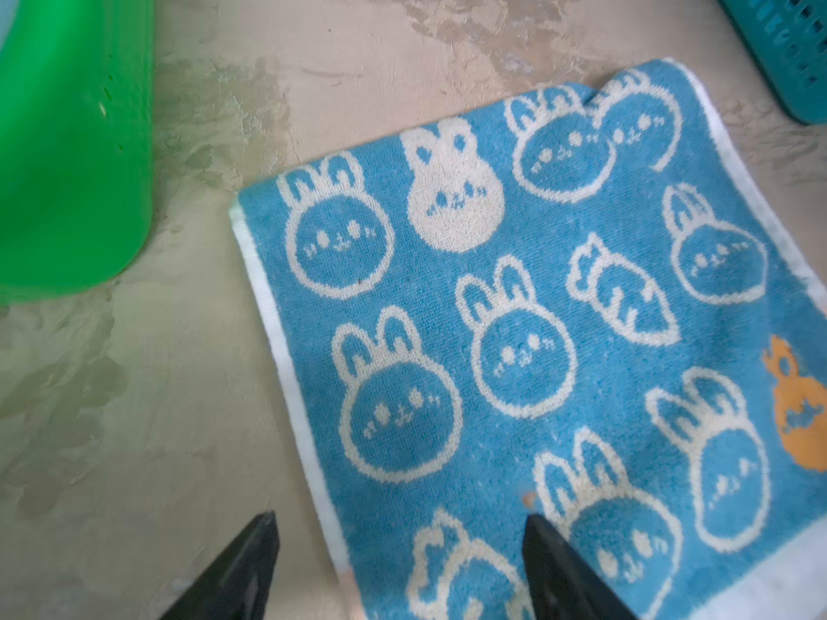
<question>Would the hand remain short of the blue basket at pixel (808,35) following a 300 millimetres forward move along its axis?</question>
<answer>No.</answer>
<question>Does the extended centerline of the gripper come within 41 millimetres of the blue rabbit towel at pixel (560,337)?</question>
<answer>No.</answer>
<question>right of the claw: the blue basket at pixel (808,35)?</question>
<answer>Yes.</answer>
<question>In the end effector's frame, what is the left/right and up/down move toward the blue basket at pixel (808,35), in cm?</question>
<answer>The in-plane displacement from the gripper axis to the blue basket at pixel (808,35) amounts to 23.6 centimetres right and 12.4 centimetres up.</answer>
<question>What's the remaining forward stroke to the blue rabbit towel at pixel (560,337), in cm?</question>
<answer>The remaining forward travel before the fingers are even with the blue rabbit towel at pixel (560,337) is 7.1 centimetres.</answer>
